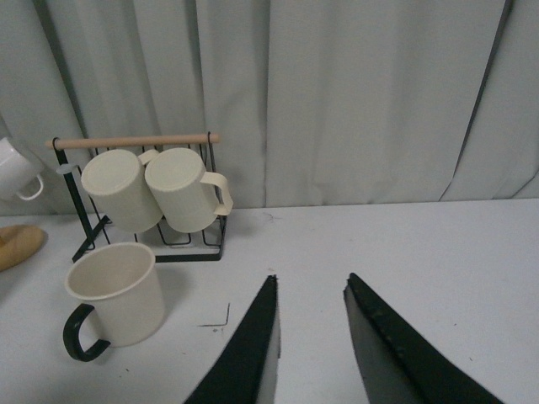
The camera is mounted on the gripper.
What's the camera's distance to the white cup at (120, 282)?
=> 427 mm
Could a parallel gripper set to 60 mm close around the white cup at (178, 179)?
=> no
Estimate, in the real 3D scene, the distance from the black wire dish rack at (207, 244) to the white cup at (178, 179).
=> 149 mm
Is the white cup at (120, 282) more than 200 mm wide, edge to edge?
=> no
